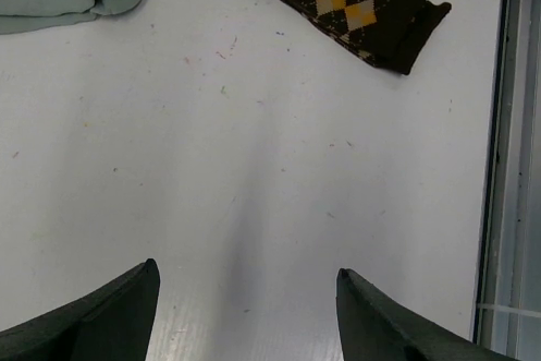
[INFO] the argyle sock near (368, 4) left-right offset: 87 millimeters right.
[INFO] fingertips to the argyle sock near (368, 4) along approach axis: 275 millimeters.
